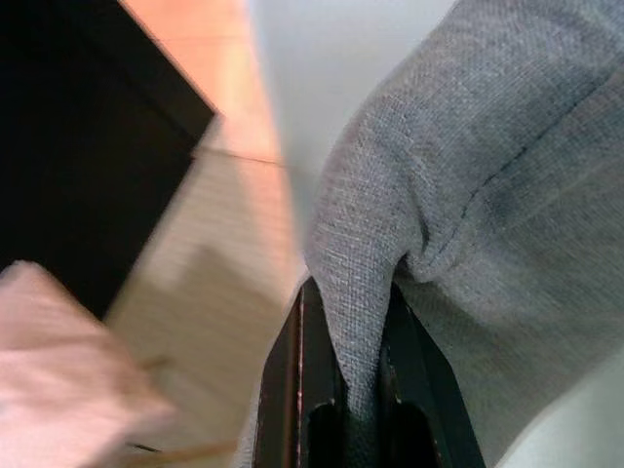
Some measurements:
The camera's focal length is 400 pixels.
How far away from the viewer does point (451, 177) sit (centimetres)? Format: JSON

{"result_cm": 8}

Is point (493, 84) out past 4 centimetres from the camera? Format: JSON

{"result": true}

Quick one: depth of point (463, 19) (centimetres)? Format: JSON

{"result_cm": 8}

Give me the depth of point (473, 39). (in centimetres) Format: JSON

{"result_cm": 8}

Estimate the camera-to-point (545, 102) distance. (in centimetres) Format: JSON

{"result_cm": 7}

